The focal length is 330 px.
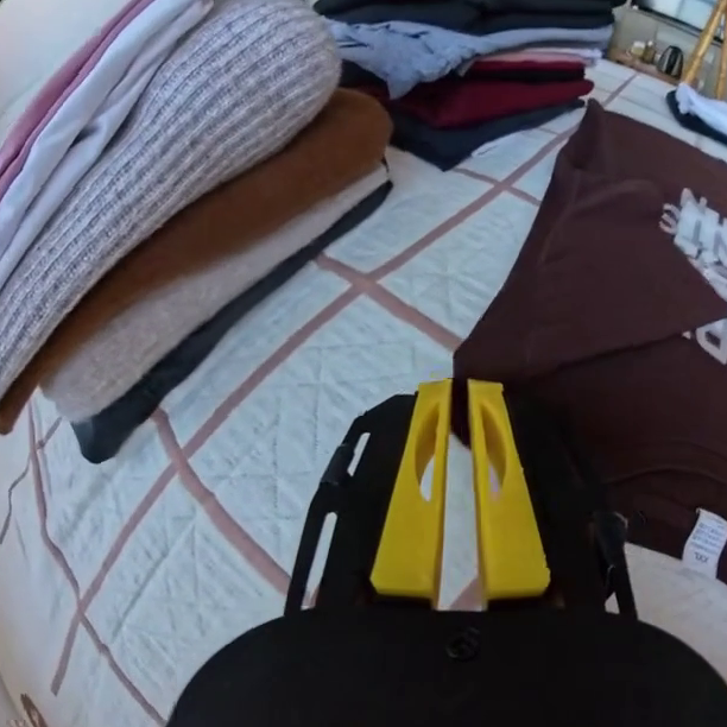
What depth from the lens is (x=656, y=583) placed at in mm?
104

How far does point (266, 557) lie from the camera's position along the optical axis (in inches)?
6.85

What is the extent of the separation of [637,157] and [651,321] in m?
0.295

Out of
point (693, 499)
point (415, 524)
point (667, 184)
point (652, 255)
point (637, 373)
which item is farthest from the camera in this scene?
point (667, 184)

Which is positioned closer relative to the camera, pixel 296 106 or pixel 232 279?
pixel 296 106

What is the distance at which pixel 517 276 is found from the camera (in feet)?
0.734

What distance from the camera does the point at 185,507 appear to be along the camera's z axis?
200 millimetres

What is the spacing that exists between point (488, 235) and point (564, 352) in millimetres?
122

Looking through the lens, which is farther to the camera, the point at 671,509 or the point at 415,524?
the point at 671,509

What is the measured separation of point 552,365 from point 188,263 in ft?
0.788

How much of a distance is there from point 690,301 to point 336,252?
29.4 cm

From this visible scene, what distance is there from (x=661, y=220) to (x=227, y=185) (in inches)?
14.60

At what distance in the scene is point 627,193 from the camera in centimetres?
23.1

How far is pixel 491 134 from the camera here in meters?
0.314

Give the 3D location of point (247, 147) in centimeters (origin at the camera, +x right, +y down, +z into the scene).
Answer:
(-7.5, -12.7, 17.4)

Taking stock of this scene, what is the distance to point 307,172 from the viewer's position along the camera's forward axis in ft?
0.712

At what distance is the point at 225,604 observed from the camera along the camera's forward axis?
166 mm

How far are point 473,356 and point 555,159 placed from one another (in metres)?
0.297

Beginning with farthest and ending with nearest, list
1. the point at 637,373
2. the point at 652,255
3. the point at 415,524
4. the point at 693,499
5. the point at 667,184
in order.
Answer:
the point at 667,184
the point at 652,255
the point at 637,373
the point at 693,499
the point at 415,524

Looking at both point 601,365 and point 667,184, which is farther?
point 667,184

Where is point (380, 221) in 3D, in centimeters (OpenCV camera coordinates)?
(1.1, -12.7, 28.7)

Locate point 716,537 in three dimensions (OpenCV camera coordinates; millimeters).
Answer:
(199, 101, 99)

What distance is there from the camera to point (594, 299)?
0.197m
